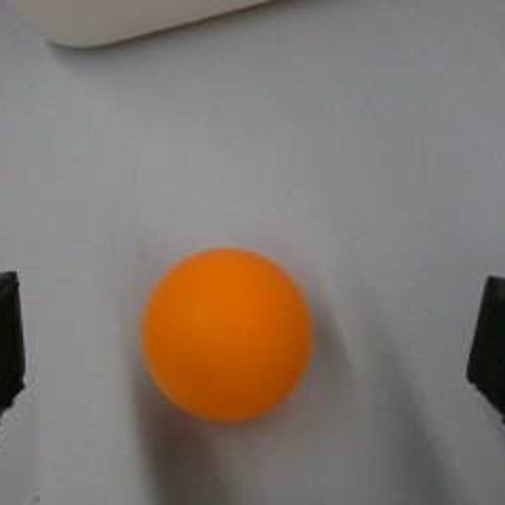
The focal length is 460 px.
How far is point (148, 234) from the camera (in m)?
0.148
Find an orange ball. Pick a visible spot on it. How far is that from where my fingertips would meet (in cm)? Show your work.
Where the fingertips would meet: at (235, 279), depth ~ 11.2 cm
Orange ball: at (226, 341), depth ~ 9.3 cm
Forward = object depth - fingertip depth = 9.3 - 11.2 = -1.9 cm
Right of the fingertips ~ -0.3 cm
Down from the fingertips ~ 1.2 cm
Total distance = sqrt(forward**2 + right**2 + down**2) = sqrt((-1.9)**2 + (-0.3)**2 + 1.2**2) = 2.3 cm
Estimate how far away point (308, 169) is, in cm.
15.1
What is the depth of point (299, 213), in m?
0.145
